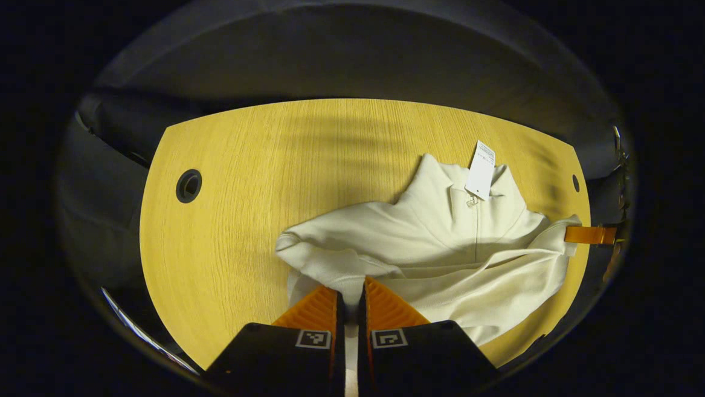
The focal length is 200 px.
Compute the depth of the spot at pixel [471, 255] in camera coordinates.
0.196 meters
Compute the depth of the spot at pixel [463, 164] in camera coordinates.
0.263 meters
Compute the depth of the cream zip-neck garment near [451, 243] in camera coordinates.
0.201 meters
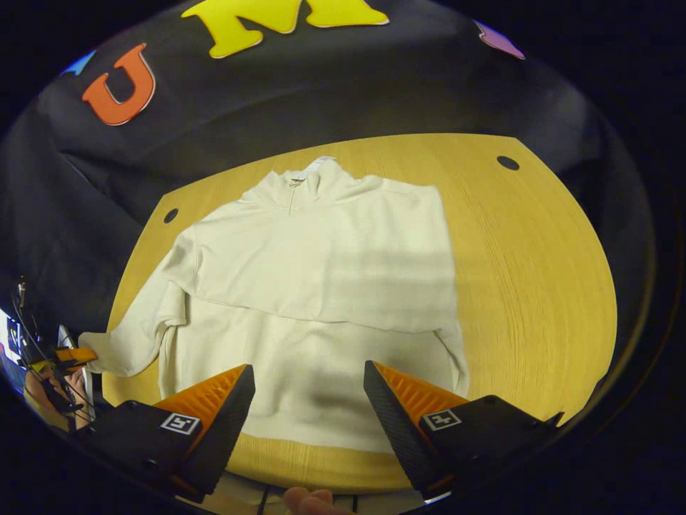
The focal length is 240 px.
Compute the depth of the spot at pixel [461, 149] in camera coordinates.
0.440 meters
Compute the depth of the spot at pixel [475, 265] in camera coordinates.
0.285 meters
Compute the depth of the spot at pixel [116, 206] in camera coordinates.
0.527 meters
